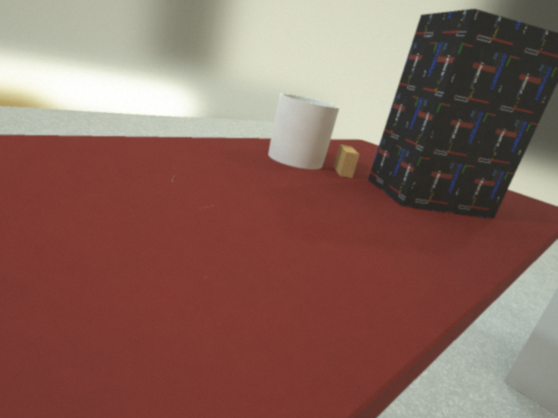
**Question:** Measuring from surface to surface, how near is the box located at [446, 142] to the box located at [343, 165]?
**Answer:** 0.029m

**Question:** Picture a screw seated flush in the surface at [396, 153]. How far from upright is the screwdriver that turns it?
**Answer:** 90°

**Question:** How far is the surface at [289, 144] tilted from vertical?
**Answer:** 2°

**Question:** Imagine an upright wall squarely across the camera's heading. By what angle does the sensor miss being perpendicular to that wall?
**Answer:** 69°

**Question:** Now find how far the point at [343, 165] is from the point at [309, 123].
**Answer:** 0.090m

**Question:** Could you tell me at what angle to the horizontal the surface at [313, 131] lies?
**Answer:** 89°

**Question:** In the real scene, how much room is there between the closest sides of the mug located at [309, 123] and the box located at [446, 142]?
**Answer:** 0.077m

